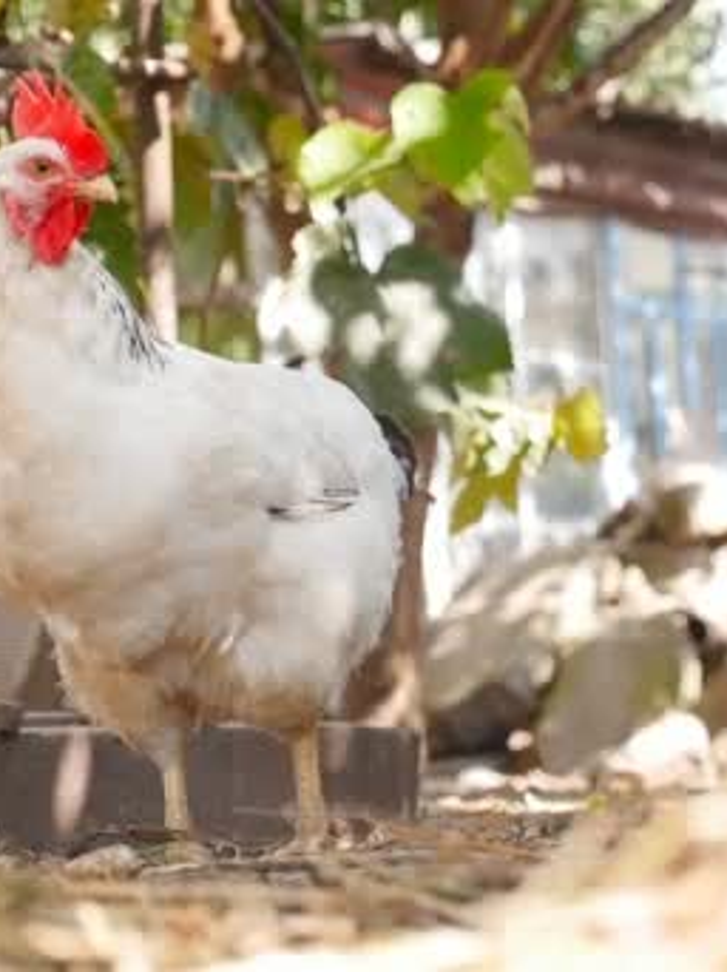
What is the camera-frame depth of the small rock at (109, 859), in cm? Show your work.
Edge pixels: (63, 867), (145, 860)
True span across the line of sight ≈ 11.3 cm
Span in pixels = sqrt((145 - 63)^2 + (867 - 860)^2) = 82 px
Focal length ≈ 2510 px
Depth = focal length * true span / span in pixels = 2510 * 11.3 / 82 = 345.9 cm
